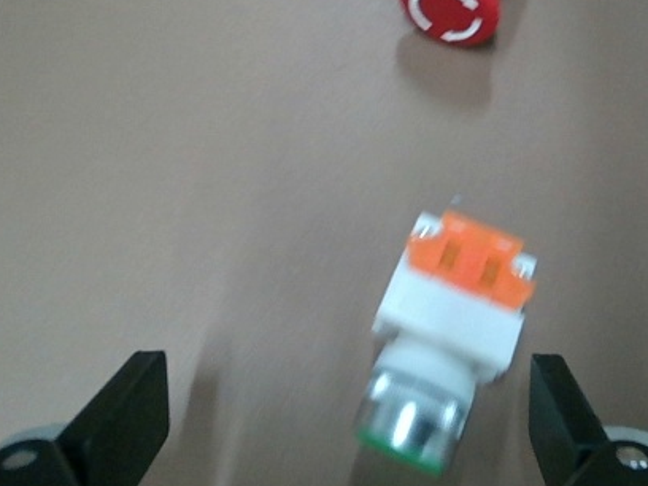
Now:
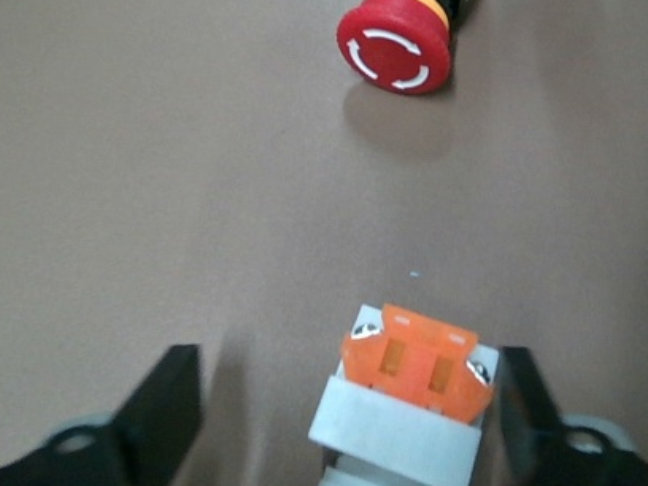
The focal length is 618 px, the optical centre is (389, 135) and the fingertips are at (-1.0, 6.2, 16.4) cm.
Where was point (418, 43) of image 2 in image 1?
out of view
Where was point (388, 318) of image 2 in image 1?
[447, 222]
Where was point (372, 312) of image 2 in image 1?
[432, 217]
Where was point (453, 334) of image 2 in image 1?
[502, 239]
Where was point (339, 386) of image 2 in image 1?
[401, 278]
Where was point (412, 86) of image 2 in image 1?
[461, 38]
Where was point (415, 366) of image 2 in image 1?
[469, 262]
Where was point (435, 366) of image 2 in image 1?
[486, 264]
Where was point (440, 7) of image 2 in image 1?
out of view
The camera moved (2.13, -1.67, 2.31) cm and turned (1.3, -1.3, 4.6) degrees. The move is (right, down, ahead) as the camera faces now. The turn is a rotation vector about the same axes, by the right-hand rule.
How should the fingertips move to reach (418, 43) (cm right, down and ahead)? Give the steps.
Same point in image 1: out of view, so can't triangulate
Estimated depth ≈ 19.4 cm
Right of the camera = (x − centre x) × depth / focal length = (418 − 389) × 19.4 / 618 = 0.9 cm
Down from the camera = (y − centre y) × depth / focal length = (43 − 135) × 19.4 / 618 = -2.9 cm
From the fingertips = (right, down, depth) − fingertips = (0.9, -2.9, 19.4) − (-1.0, 6.2, 16.4) = (1.9, -9.1, 3.0) cm
Between the fingers? no
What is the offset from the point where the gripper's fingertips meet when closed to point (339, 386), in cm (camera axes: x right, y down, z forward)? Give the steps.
Same point in image 1: (401, 278)
Lens distortion: small
Corrected for the turn = (401, 278) rotated by (-1.3, 1.3, -4.6) degrees = (427, 291)
Shift in y = 291 − 386 = -95 px
Pixels from centre = 291 − 135 = 156 px
Depth = (focal length × move down − pixels from centre × move ahead) / shift = (618 × (-1.67) − 156 × 2.31) / (-95) = (-1032.06 − 360.36) / (-95) = -1392.42 / (-95) = 14.7 cm
Right of the camera = (x − centre x) × depth / focal length = (339 − 389) × 14.7 / 618 = -1.2 cm
Down from the camera = (y − centre y) × depth / focal length = (386 − 135) × 14.7 / 618 = 6.0 cm
From the fingertips = (right, down, depth) − fingertips = (-1.2, 6.0, 14.7) − (-1.0, 6.2, 16.4) = (-0.2, -0.2, -1.7) cm
Between the fingers? yes
